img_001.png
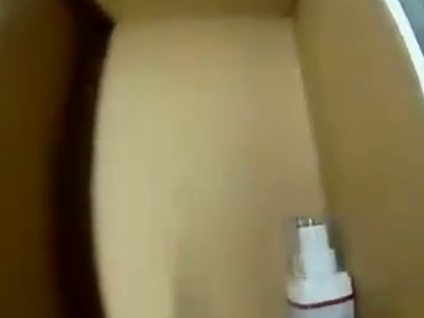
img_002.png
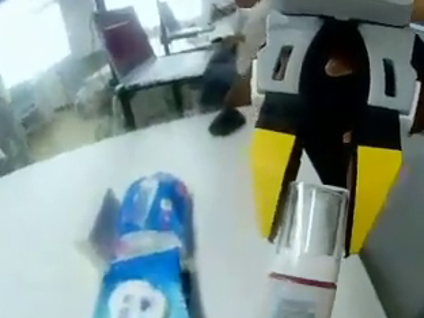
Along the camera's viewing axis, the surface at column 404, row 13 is 11.6 centimeters out.
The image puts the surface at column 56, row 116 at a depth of 443.3 centimeters.
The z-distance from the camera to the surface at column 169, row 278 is 29.4 centimeters.
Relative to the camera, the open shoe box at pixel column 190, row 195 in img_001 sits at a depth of 14.6 centimeters.
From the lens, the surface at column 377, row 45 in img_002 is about 12.9 centimeters away.
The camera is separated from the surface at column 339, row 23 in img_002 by 14.3 centimeters.
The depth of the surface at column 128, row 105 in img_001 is 16.1 centimeters.
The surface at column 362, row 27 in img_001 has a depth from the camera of 9.8 centimeters.
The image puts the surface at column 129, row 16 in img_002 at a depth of 93.0 centimeters.
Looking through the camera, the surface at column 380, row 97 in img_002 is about 11.9 centimeters away.
